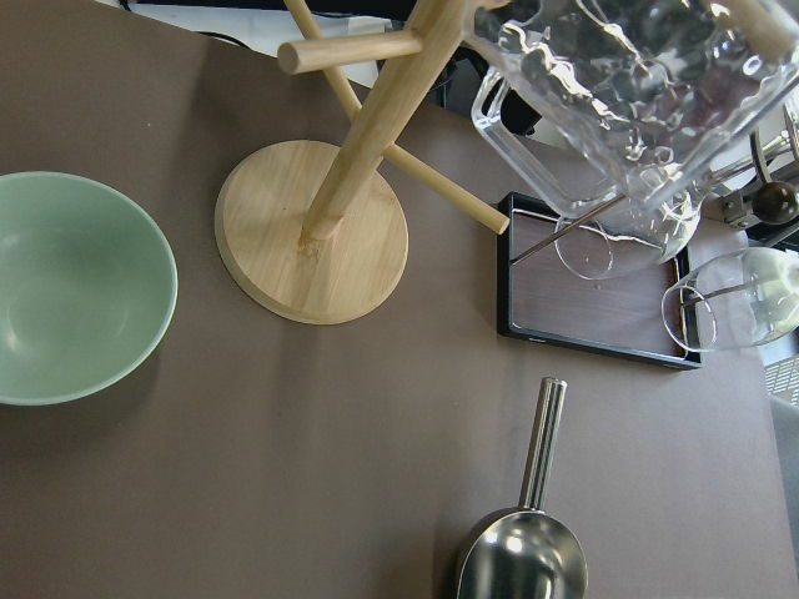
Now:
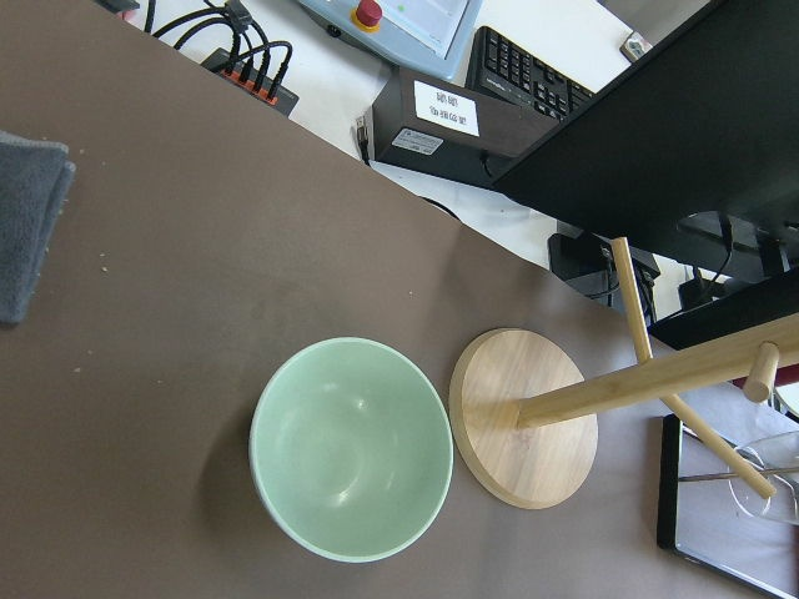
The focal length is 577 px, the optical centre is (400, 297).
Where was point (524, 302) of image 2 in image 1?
[304, 111]
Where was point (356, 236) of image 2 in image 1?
[64, 74]
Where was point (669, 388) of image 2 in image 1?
[376, 137]
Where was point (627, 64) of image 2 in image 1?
out of view
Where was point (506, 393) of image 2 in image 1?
[282, 210]
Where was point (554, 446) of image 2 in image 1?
[352, 254]
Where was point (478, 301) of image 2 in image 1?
[242, 119]
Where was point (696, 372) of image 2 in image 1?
[382, 105]
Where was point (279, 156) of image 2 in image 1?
out of view
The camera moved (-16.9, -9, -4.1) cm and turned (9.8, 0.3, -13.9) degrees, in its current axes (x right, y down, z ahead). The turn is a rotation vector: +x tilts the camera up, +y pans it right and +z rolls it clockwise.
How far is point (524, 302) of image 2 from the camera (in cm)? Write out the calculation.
In image 1: (304, 111)
Lens distortion: small
Without the rotation = (304, 111) rotated by (-9.8, -0.3, 13.9) degrees = (339, 197)
Disparity in x = 339 - 524 = -185 px
Pixels from centre = 339 - 400 = -61 px
Depth = (focal length * move right - pixels from centre * move ahead) / disparity = (577 * (-16.9) - (-61) * (-4.1)) / (-185) = (-9751.3 - 250.1) / (-185) = -10001.4 / (-185) = 54.1 cm
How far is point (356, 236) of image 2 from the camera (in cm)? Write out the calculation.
In image 1: (64, 74)
Lens distortion: small
Without the rotation = (64, 74) rotated by (-9.8, -0.3, 13.9) degrees = (128, 111)
Disparity in x = 128 - 356 = -228 px
Pixels from centre = 128 - 400 = -272 px
Depth = (focal length * move right - pixels from centre * move ahead) / disparity = (577 * (-16.9) - (-272) * (-4.1)) / (-228) = (-9751.3 - 1115.2) / (-228) = -10866.5 / (-228) = 47.7 cm
